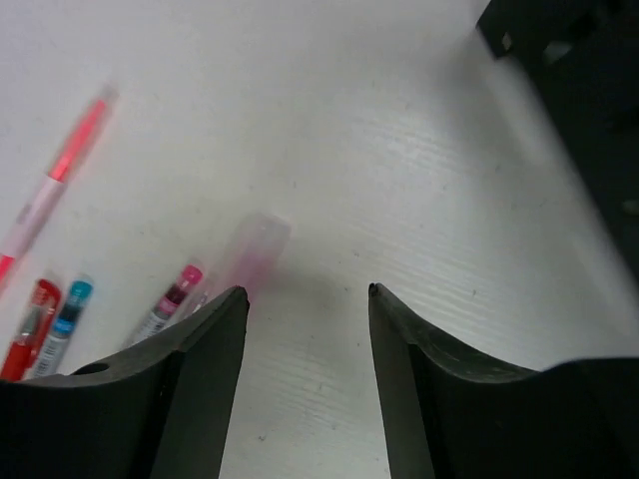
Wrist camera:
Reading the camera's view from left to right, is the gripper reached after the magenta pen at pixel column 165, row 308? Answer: yes
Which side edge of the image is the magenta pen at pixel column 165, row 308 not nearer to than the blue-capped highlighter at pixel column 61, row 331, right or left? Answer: left
